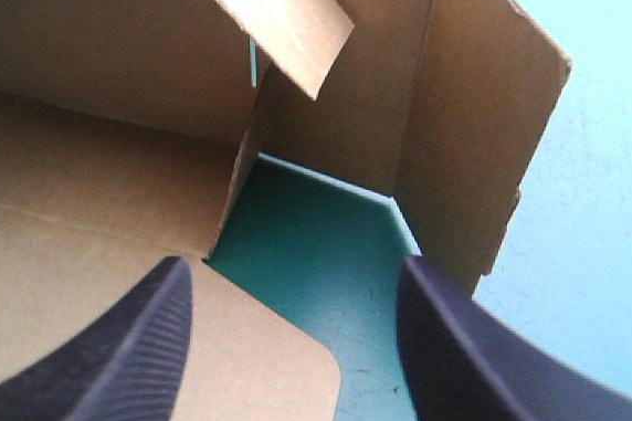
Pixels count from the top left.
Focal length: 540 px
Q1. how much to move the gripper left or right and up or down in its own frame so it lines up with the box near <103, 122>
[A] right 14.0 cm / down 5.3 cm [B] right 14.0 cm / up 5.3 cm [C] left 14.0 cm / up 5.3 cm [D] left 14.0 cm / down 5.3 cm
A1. D

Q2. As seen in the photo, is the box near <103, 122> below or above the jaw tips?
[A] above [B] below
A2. A

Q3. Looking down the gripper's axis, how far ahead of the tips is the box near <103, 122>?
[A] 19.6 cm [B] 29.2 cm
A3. B

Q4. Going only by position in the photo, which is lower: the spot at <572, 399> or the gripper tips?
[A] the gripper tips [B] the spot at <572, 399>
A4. B

